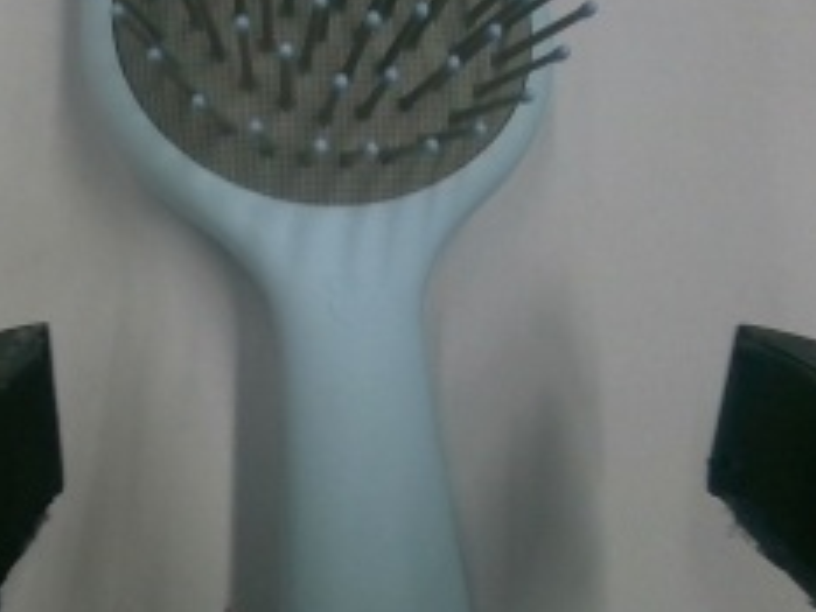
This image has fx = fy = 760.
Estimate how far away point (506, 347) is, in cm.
12.6
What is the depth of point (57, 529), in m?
0.112
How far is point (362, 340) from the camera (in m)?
0.104
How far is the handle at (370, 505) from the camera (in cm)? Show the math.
True size ≈ 2.2 cm
Edges: (285, 507), (450, 504)
Size in pixels = √((450 - 285)² + (507 - 504)²) = 165 px
Depth = focal length · true size / size in pixels = 760 · 2.2 / 165 = 10.1 cm
